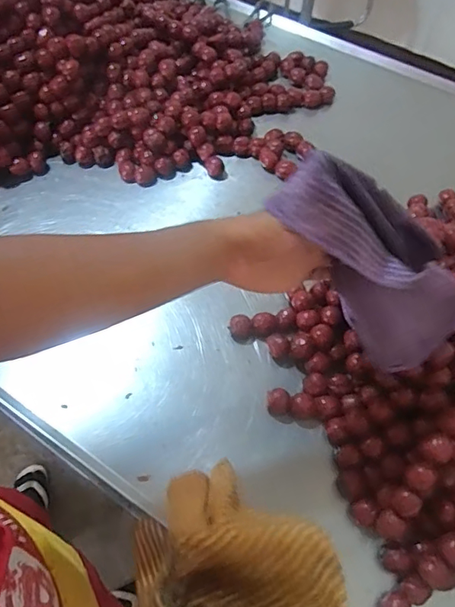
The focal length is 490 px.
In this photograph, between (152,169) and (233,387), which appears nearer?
(233,387)

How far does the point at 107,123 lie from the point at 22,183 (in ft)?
0.667

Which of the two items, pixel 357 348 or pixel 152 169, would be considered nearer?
pixel 357 348

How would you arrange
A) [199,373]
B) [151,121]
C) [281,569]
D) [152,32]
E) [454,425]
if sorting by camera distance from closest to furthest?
1. [281,569]
2. [454,425]
3. [199,373]
4. [151,121]
5. [152,32]

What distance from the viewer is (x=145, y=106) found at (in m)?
0.978

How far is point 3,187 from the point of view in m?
0.930

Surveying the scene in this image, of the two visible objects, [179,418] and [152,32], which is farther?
[152,32]

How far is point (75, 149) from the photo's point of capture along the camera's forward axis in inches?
38.35

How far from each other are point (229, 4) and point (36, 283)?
1.177 meters

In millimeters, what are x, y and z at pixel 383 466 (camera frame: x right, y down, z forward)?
(204, 215, 659)

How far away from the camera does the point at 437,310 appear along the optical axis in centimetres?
54.8

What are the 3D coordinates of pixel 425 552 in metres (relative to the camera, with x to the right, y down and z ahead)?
(0.236, 0.299, 0.602)

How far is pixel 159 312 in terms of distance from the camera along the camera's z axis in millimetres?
803

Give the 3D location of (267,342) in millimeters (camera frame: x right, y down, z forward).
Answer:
(60, 60, 764)

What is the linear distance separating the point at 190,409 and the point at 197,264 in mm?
335

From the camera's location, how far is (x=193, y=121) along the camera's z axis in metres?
0.975

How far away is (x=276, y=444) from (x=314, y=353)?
0.481 feet

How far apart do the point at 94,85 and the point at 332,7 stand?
1.585 meters

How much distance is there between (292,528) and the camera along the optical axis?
398mm

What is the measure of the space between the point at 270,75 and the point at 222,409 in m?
0.788

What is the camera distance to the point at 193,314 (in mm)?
807

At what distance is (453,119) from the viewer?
1100 mm

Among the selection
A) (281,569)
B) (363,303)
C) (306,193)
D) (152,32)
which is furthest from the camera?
(152,32)
